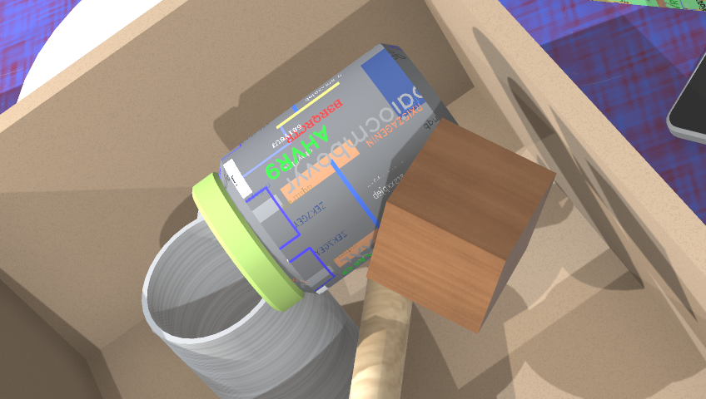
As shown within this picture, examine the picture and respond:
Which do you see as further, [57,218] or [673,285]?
[57,218]

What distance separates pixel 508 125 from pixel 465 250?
0.899ft

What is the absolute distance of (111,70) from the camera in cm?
82.5

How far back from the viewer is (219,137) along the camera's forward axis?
2.888 feet

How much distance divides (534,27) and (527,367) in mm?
232

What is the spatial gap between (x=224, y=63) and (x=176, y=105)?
34mm

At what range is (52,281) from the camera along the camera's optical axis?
894mm

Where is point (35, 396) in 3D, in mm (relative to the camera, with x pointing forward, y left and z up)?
(792, 155, -96)

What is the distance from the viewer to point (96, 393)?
0.909 metres

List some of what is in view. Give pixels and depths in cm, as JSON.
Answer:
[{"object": "cube", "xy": [459, 224], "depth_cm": 64.0}]

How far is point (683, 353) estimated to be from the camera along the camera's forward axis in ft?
2.540

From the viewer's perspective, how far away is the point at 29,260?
2.880 feet

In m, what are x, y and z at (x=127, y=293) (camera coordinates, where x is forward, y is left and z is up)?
(0.922, 0.128, -0.054)

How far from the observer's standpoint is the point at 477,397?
809mm

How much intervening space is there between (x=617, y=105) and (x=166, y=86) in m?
0.245

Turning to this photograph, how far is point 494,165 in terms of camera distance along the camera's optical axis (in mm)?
662

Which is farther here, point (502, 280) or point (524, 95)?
point (524, 95)
